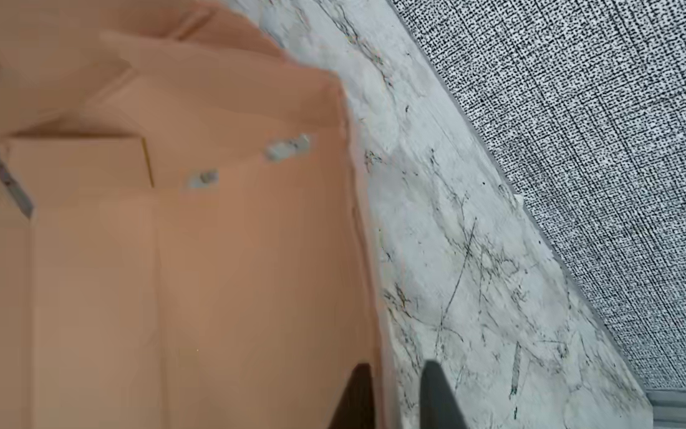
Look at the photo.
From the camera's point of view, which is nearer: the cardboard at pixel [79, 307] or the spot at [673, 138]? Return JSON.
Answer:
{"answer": "cardboard at pixel [79, 307]"}
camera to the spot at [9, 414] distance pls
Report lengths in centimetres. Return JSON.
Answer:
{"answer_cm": 17.2}
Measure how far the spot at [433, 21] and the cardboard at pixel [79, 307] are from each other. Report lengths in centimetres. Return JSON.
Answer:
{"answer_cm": 34.1}
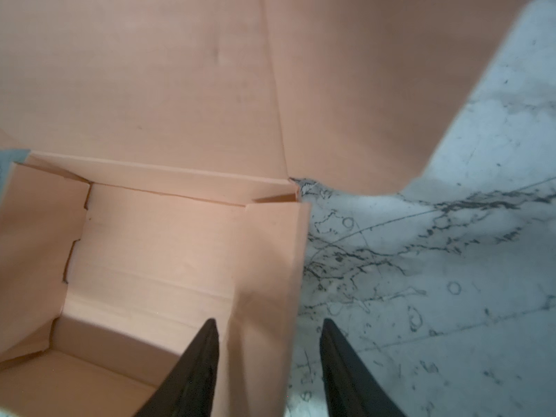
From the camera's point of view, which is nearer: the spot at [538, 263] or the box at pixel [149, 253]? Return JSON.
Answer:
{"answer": "spot at [538, 263]"}
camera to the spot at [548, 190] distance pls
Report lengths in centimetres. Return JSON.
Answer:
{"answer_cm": 11.4}
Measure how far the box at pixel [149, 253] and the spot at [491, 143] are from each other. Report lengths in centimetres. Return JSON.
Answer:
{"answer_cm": 19.8}
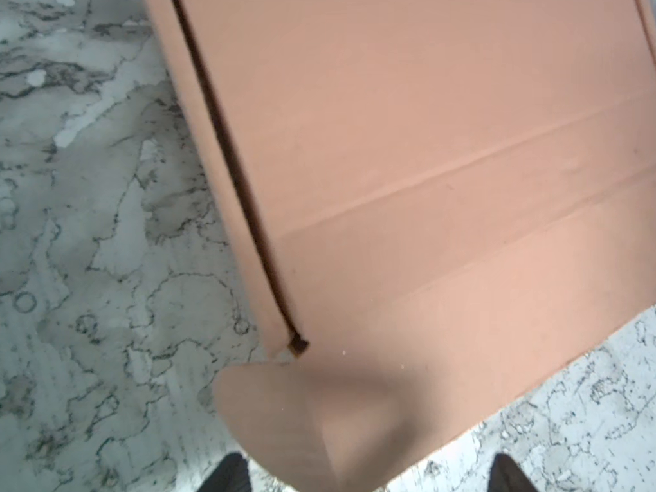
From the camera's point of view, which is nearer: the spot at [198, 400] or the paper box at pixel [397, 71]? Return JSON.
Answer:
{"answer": "paper box at pixel [397, 71]"}
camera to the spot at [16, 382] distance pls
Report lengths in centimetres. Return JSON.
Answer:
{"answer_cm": 12.3}
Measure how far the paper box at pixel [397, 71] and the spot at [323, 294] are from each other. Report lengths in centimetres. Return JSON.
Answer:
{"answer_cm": 5.3}
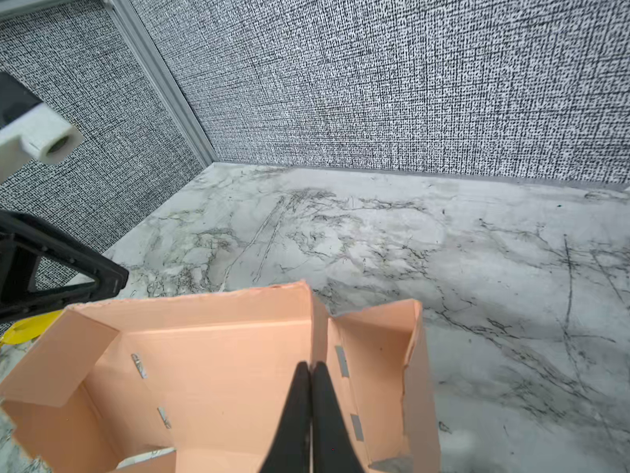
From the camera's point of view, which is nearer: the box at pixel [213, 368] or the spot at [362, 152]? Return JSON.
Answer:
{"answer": "box at pixel [213, 368]"}
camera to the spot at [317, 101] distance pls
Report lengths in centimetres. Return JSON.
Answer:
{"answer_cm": 46.2}
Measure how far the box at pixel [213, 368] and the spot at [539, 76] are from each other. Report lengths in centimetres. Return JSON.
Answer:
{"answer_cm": 39.7}
